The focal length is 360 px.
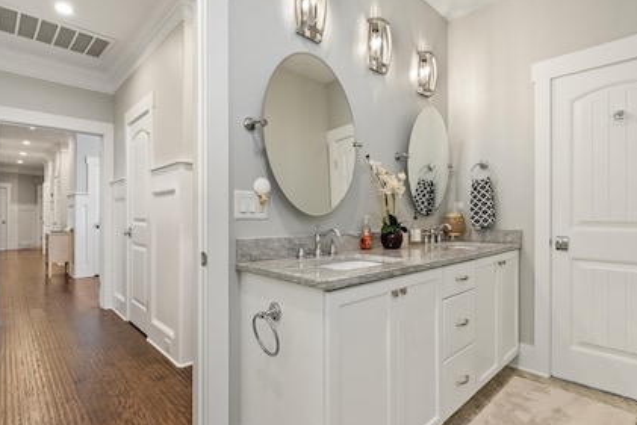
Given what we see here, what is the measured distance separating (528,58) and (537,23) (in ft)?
0.80

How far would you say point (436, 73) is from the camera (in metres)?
2.73

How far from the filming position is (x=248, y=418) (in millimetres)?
1539

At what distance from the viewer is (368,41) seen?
225 centimetres

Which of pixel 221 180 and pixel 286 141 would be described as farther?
pixel 286 141

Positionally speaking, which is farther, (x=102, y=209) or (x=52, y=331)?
(x=102, y=209)

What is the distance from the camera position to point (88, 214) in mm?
6008

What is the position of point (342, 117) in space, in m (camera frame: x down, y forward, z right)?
(-0.56, 2.09, 0.15)

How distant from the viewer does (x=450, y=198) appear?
2.89 m

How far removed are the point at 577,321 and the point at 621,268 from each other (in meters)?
0.43

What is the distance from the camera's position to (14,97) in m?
3.50

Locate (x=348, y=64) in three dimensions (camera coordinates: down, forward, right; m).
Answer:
(-0.89, 2.13, 0.19)

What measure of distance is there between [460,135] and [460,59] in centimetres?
62

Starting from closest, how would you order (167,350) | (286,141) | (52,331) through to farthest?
(286,141) → (167,350) → (52,331)

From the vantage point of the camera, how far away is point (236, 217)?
161cm

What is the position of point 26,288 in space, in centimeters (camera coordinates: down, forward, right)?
(106, 526, -408)

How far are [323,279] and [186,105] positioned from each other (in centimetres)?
187

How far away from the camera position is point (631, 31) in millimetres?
2080

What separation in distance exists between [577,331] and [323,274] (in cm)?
200

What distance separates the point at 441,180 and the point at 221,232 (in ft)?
6.11

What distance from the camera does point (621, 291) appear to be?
6.94 ft

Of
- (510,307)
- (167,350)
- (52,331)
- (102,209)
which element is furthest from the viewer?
(102,209)

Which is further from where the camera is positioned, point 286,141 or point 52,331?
point 52,331
